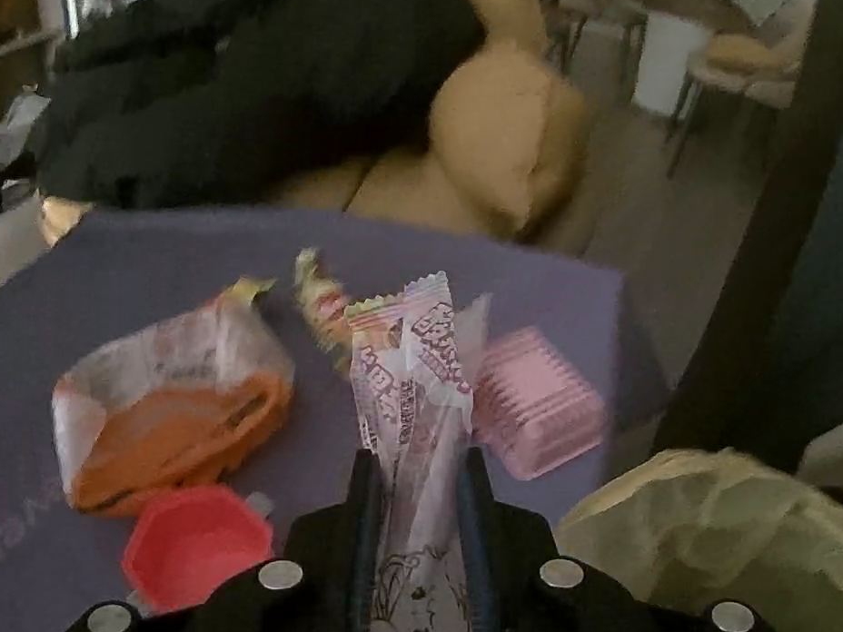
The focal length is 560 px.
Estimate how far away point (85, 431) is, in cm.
24.2
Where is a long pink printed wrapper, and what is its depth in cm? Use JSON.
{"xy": [415, 445], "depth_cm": 13.2}
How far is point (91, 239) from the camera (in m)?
0.489
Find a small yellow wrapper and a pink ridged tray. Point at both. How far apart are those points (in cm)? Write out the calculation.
Small yellow wrapper: pixel (320, 300), depth ≈ 33.6 cm
Pink ridged tray: pixel (538, 413), depth ≈ 28.2 cm
Difference in the image plane ≈ 13.5 cm
Depth difference = 33.6 - 28.2 = 5.4 cm
Total distance = √(difference in the image plane² + depth difference²) = √(13.5² + 5.4²) = 14.5 cm
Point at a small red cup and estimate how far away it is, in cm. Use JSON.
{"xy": [193, 545], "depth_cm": 23.6}
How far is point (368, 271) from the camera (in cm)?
43.7
